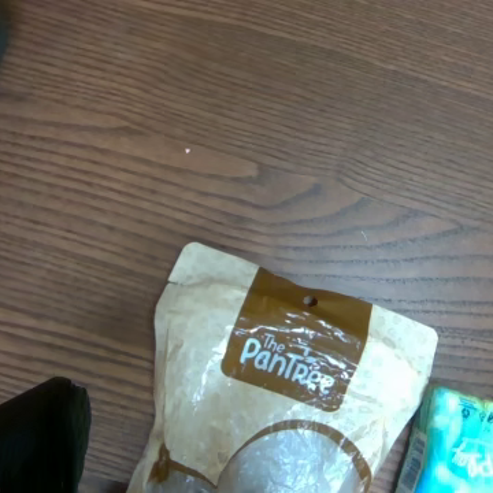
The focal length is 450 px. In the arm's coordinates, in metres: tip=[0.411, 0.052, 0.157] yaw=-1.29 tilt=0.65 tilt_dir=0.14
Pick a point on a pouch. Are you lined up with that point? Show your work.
Pouch: at (284, 341)
Going straight down, the gripper lands at: (267, 361)
Error right in the image ≈ 0.009 m
Error up in the image ≈ 0.010 m
Image right, in the arm's axes = (cos(yaw), sin(yaw)) = (cos(-1.29), sin(-1.29)) = (0.277, -0.961)
Image up, in the arm's axes = (-sin(yaw), cos(yaw)) = (0.961, 0.277)
Move = error right * image right + error up * image up = 0.009 * (0.277, -0.961) + 0.010 * (0.961, 0.277) = (0.012, -0.006) m
New position = tip + move = (0.411, 0.052) + (0.012, -0.006) = (0.423, 0.046) m
Distance to move = sqrt(0.012^2 + (-0.006)^2) = 0.013 m
Lined up (within 0.02 m)? 0.013 < 0.02, so yes
